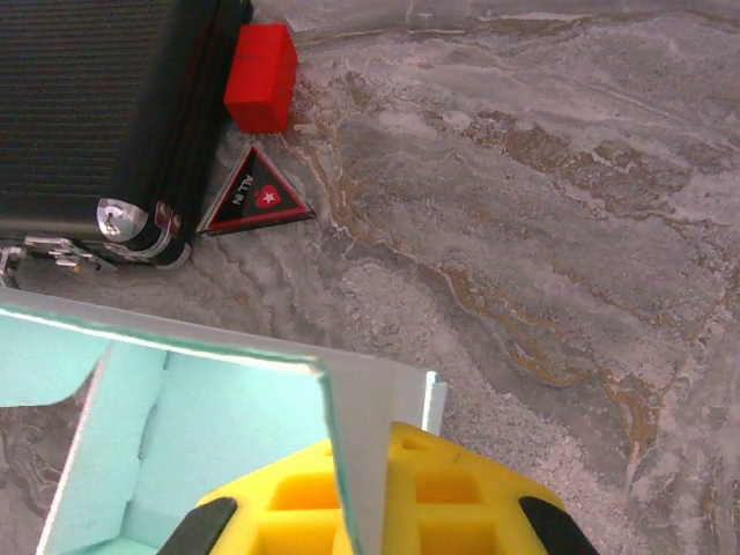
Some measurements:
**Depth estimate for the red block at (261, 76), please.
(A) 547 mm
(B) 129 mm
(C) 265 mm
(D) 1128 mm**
(C)

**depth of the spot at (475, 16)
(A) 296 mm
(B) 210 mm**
(A)

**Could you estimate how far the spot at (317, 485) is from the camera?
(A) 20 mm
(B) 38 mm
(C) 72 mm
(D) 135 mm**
(C)

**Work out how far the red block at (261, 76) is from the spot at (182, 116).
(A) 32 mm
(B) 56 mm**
(B)

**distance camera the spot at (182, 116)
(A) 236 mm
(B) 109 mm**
(A)

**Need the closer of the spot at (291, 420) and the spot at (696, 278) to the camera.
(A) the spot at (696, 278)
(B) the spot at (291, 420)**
(B)

